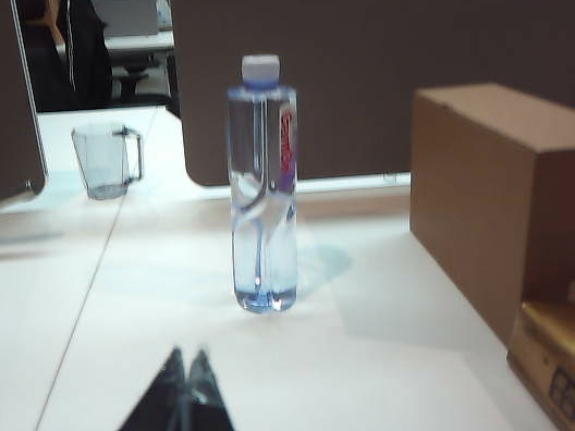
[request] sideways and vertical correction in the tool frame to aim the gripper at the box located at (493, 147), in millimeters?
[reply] 215 millimeters right, 99 millimeters down
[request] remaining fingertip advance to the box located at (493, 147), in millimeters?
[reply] 299 millimeters
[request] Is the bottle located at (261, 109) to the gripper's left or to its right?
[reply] right
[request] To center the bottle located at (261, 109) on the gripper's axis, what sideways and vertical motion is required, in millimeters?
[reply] 28 millimeters right, 75 millimeters down
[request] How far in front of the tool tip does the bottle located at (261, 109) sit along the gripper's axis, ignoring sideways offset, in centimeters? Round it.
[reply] 32 centimeters
